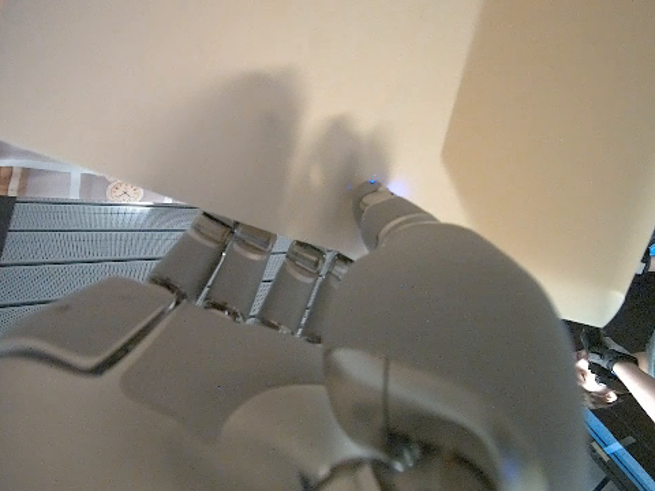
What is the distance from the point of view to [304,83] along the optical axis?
12.6 centimetres

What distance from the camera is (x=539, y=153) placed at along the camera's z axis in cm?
16.7

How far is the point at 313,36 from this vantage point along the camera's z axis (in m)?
0.125

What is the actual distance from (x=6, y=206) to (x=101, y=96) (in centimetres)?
187.4

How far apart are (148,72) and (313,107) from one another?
64 mm

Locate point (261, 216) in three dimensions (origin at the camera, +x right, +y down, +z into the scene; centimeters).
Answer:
(-2.8, -1.1, 12.4)

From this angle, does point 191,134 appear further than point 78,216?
No

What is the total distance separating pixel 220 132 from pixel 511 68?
0.140m

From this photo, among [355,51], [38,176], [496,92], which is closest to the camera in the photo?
[355,51]

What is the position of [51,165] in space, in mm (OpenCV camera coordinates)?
(-597, -160, 594)

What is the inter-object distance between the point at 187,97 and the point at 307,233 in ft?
0.223

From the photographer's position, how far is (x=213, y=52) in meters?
0.114

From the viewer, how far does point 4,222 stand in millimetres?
1229

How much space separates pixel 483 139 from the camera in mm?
157

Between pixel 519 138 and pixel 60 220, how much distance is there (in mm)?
1856

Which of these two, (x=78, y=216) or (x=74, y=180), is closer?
(x=74, y=180)

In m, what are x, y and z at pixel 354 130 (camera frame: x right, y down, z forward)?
(0.011, -0.046, 0.135)

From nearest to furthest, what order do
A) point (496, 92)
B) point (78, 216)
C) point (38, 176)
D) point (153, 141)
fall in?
point (153, 141) < point (496, 92) < point (38, 176) < point (78, 216)

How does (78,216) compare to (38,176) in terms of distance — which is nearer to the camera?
(38,176)

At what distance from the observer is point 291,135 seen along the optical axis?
0.414 feet

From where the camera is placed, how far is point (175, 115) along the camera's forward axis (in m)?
0.111

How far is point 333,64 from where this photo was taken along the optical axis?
12.9cm

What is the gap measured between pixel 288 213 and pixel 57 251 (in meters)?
1.655
